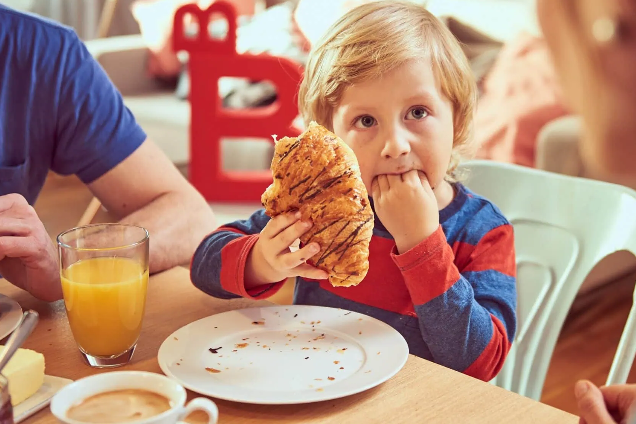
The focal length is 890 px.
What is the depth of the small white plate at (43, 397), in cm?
94.2
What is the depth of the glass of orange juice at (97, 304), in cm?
107.2
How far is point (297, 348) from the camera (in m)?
1.07
